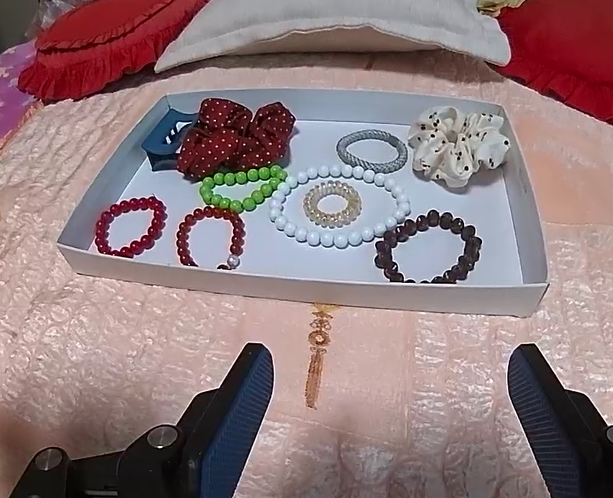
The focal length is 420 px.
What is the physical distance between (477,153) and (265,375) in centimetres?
24.2

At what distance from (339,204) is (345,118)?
0.114 meters

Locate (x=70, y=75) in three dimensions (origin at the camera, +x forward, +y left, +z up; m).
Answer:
(0.489, 0.339, 0.233)

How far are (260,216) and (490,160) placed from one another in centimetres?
17.6

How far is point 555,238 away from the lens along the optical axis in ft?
0.880

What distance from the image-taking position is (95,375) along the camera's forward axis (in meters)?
0.239

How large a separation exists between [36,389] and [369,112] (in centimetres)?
35.5

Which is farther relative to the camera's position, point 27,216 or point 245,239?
point 27,216

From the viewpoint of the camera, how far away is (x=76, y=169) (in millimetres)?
386

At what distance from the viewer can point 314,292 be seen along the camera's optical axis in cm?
24.8

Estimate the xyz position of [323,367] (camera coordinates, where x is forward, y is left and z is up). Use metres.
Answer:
(0.230, -0.009, -0.066)

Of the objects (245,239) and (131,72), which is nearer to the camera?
(245,239)

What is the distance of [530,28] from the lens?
43.7 centimetres

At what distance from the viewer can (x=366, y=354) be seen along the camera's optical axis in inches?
9.15

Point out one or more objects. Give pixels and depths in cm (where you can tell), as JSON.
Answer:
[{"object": "white tray", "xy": [303, 288], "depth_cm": 24.7}, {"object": "dark bracelet", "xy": [429, 247]}, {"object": "grey band", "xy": [373, 151]}, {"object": "red dotted scrunchie", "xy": [237, 138], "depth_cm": 33.3}, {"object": "cream scrunchie", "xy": [459, 144], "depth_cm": 29.7}]

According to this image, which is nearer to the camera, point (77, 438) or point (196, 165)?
point (77, 438)

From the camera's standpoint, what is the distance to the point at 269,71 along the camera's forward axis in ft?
1.547

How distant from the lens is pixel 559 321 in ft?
0.745
